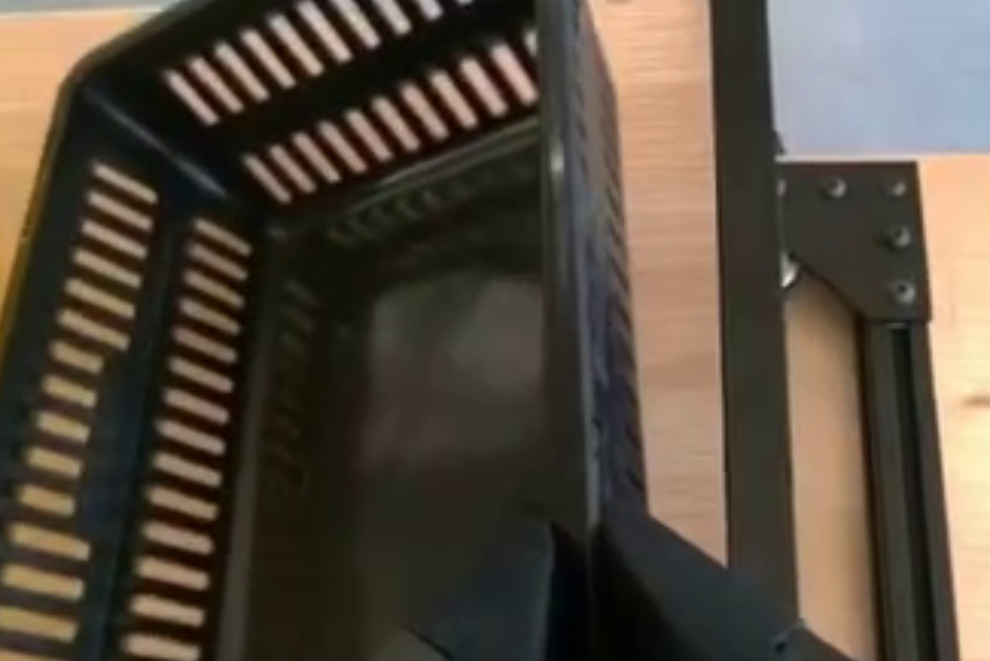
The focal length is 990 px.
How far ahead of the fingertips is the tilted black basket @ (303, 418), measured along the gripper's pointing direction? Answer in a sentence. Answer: Ignoring sideways offset, the tilted black basket @ (303, 418) is ahead of the fingertips along the gripper's pointing direction by 8.8 cm.
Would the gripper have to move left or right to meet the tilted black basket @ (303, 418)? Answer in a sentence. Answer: To center on the tilted black basket @ (303, 418), the arm must translate left.
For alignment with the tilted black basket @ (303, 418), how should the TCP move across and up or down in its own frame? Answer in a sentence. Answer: It's 4.4 cm left and 2.1 cm down in the gripper's frame.
